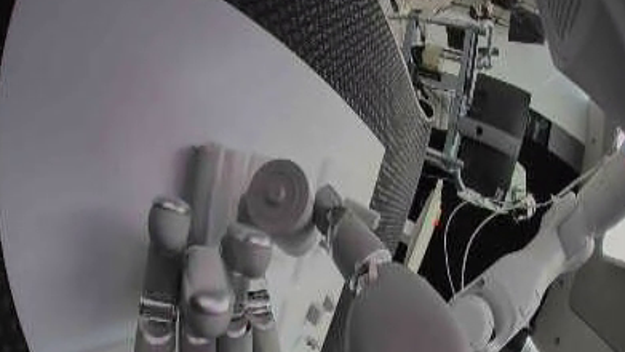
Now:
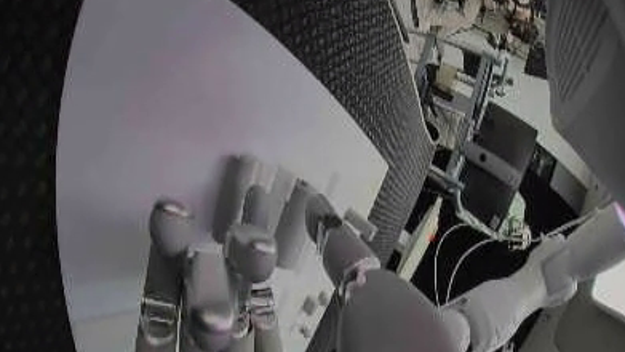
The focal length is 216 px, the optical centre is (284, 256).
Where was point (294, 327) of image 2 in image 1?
[300, 339]
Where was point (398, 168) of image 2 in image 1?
[396, 151]
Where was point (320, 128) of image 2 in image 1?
[302, 107]
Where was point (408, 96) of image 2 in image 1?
[397, 70]
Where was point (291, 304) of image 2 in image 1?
[294, 315]
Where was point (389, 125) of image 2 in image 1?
[381, 102]
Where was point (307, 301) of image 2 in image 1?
[311, 309]
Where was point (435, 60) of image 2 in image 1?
[419, 41]
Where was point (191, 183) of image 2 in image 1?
[145, 187]
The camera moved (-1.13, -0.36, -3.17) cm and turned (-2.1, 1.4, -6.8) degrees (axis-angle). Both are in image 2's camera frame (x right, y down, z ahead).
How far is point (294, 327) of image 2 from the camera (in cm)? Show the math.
Match in image 1: (300, 339)
Lens distortion: too large to triangulate
Depth by eye ≈ 34.4 cm
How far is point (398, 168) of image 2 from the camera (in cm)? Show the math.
Match in image 1: (396, 151)
Lens distortion: too large to triangulate
Depth by eye ≈ 37.7 cm
